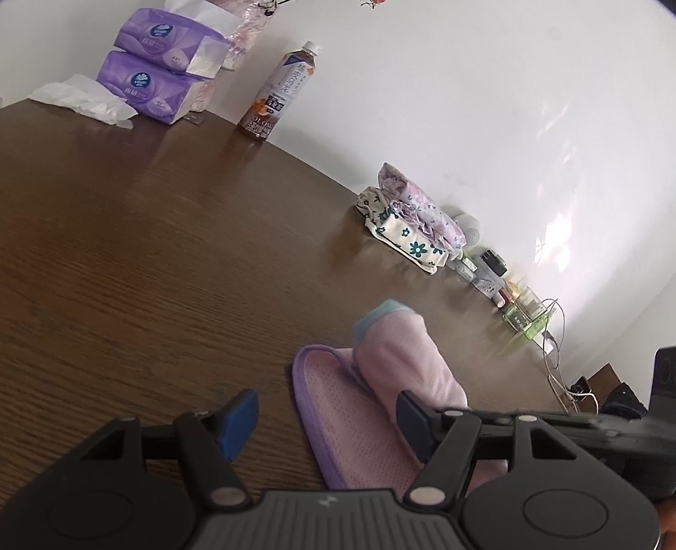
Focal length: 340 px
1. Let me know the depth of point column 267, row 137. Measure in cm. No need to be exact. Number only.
60
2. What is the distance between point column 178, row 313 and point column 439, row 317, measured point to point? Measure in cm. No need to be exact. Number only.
37
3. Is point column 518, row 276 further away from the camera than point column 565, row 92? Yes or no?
yes
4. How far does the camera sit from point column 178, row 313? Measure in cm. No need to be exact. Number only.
18
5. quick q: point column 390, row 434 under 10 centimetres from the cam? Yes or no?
no
